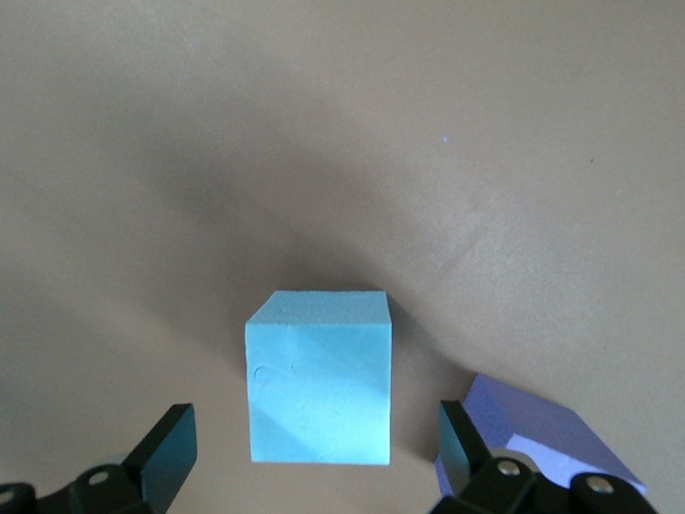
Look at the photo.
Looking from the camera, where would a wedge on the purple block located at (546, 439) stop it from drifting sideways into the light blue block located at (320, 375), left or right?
left
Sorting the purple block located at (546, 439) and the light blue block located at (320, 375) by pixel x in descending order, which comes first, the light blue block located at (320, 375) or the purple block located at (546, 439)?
the purple block
